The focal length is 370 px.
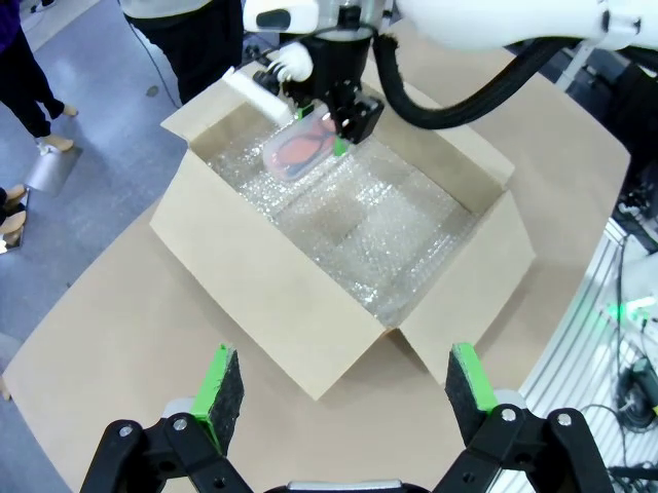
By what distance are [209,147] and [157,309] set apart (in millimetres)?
245

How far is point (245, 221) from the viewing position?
0.436 meters

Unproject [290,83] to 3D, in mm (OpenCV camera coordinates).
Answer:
(-41, -180, 370)

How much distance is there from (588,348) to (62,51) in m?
3.229

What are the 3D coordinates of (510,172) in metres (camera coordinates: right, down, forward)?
(0.290, -0.129, 0.540)

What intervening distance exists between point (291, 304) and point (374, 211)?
20.0cm

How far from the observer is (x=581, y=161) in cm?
61.1

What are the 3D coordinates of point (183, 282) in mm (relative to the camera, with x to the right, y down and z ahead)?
(-204, 43, 496)

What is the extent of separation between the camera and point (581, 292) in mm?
665

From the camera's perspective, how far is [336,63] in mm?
332

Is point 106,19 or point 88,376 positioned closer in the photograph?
point 88,376

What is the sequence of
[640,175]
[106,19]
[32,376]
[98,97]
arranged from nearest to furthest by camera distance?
[32,376] → [640,175] → [98,97] → [106,19]

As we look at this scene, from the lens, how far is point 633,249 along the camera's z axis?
0.692 m

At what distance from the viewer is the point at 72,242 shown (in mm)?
1433

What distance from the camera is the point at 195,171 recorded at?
1.515ft

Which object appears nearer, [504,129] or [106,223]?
[504,129]

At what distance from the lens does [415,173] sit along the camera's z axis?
0.564m

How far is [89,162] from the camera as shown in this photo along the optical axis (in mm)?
1580

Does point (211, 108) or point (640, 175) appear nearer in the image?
point (211, 108)

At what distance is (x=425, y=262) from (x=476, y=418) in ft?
1.393

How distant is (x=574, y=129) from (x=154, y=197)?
1579 mm

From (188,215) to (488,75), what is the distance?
0.644 meters

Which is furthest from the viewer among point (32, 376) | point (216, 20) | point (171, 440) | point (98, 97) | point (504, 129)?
point (98, 97)
